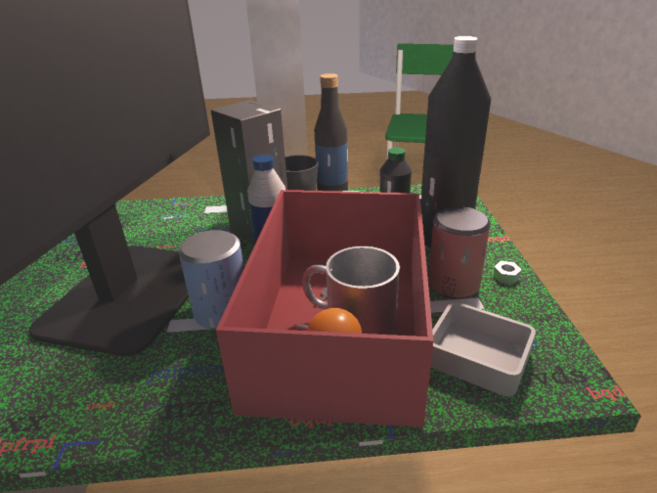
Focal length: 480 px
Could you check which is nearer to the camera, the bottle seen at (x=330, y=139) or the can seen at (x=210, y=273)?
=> The can.
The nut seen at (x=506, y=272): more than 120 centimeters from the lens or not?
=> No.
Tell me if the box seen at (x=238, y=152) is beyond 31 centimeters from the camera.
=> Yes.
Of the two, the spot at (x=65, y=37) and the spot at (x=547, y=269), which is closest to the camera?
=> The spot at (x=65, y=37).
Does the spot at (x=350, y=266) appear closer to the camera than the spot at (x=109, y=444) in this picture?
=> No.
